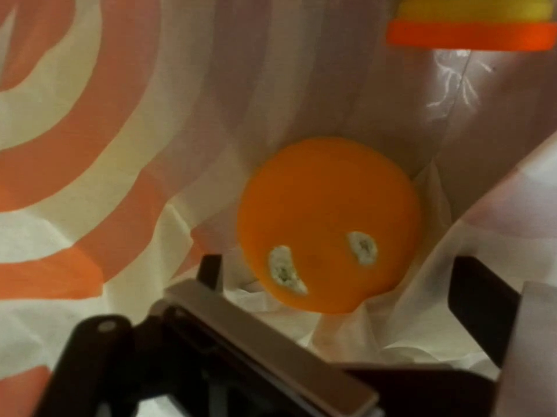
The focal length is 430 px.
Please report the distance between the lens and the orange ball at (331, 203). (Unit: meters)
0.169 m.

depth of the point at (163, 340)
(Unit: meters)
0.108 m.

